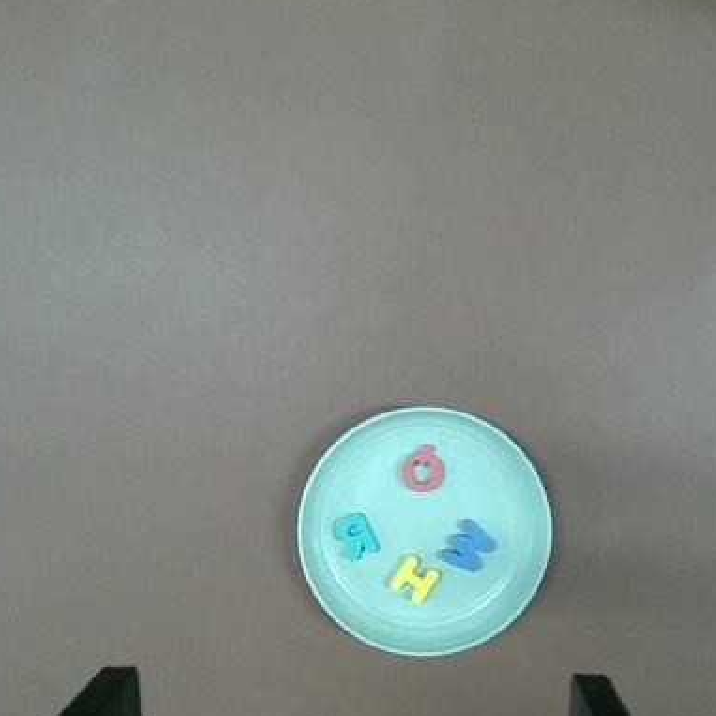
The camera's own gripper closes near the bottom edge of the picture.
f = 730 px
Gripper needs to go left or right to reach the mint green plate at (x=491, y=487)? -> Right
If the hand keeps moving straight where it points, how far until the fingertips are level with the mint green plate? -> About 16.6 in
